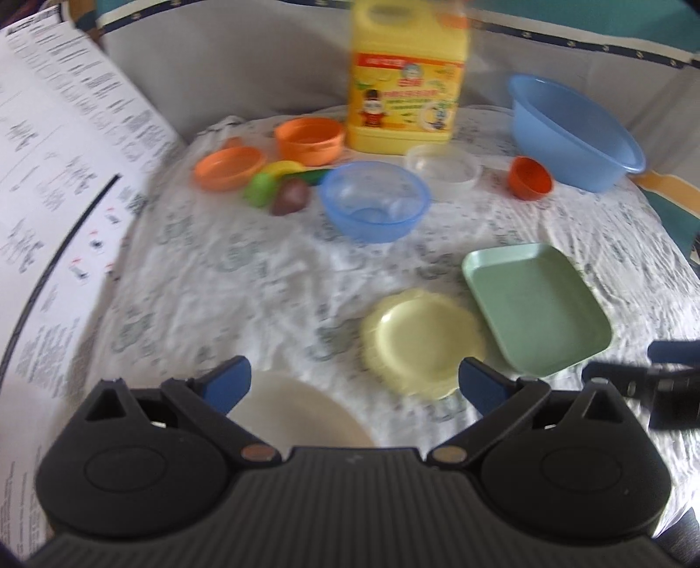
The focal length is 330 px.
lens-to-blue bowl at pixel [375, 202] distance (centimeters) = 35.9
width (the blue bowl at pixel [375, 202]) (centimeters) = 10.3
closest between the yellow plate at pixel [416, 336] and the white plate at pixel [283, 411] = white plate
